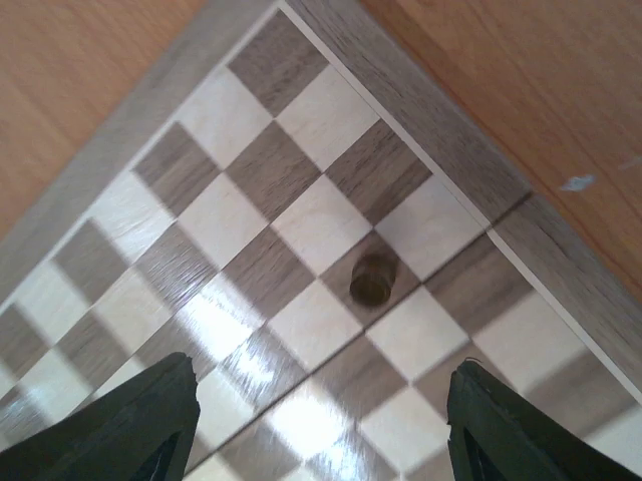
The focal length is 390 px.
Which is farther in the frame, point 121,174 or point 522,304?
point 121,174

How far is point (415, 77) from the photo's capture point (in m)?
0.147

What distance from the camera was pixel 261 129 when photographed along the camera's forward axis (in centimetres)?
16.0

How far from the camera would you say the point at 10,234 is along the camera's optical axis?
0.186 metres

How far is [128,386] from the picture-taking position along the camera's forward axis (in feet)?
0.233

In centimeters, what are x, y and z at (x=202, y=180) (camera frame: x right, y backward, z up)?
(-5.1, -16.6, 2.5)

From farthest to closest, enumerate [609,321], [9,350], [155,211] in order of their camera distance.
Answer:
[9,350] > [155,211] > [609,321]

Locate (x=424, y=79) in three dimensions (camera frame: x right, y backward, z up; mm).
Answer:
(39, -147, 60)

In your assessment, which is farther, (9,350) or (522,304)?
(9,350)

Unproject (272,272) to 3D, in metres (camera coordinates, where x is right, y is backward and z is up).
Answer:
(-0.021, -0.165, -0.014)

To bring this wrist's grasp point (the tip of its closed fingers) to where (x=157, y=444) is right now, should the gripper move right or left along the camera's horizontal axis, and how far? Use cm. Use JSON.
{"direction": "left", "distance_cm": 3.3}

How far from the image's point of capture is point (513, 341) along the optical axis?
0.498 feet

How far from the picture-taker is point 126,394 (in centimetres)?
6.8

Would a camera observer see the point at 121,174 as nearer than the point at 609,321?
No

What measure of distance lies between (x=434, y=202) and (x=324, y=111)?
5.6 cm

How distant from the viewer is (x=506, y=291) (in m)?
0.150

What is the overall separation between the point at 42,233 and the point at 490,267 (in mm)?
199

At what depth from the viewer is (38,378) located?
0.630 ft

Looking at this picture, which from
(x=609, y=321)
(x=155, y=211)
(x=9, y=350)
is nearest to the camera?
(x=609, y=321)

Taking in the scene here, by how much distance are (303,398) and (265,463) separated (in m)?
0.038

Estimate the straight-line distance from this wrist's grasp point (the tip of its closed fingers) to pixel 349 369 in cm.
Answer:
7.2

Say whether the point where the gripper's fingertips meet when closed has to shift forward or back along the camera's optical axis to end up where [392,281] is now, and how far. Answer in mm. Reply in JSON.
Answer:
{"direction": "forward", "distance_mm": 60}

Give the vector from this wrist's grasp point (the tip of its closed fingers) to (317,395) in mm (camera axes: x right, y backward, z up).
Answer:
(-3, -72, -33)

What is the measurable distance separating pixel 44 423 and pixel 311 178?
0.598 ft

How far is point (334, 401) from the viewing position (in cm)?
16.7

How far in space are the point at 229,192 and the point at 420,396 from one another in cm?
11.6

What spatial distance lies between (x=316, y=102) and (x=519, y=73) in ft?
0.286
